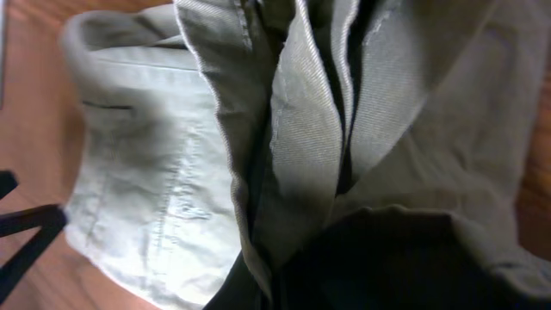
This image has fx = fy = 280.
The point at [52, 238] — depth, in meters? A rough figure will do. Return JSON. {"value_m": 0.17}
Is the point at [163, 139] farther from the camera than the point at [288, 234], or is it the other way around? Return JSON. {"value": "point at [163, 139]"}
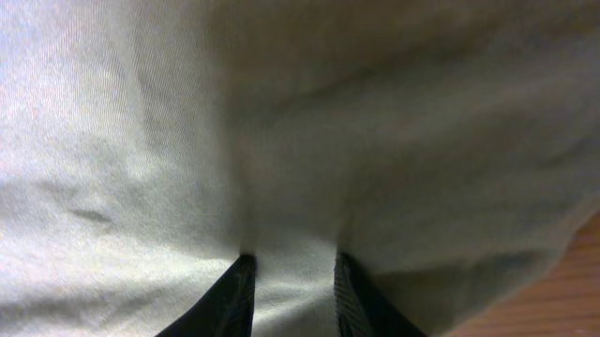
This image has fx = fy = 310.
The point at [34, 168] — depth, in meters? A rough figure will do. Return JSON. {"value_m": 0.10}
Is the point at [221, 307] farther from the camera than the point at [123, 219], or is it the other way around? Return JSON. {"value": "point at [123, 219]"}
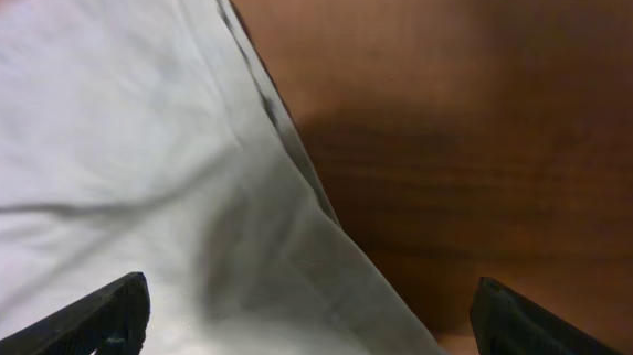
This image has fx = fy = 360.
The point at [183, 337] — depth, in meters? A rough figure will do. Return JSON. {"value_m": 0.16}
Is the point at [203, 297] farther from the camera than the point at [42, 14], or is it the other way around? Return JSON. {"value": "point at [42, 14]"}
